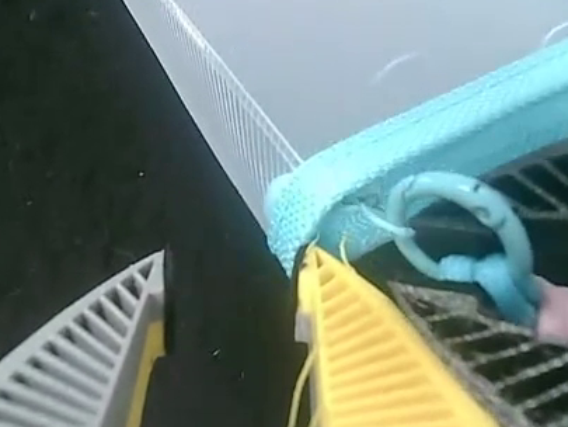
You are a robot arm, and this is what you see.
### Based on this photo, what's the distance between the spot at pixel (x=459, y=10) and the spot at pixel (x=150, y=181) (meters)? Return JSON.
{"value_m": 0.135}

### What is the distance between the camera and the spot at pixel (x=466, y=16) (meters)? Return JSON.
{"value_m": 0.246}

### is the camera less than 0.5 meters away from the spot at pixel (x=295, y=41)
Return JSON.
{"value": true}

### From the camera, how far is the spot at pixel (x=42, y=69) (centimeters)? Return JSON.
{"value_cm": 23.9}

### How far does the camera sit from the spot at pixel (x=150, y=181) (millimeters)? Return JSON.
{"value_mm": 217}

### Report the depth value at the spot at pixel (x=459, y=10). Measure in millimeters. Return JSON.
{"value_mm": 247}

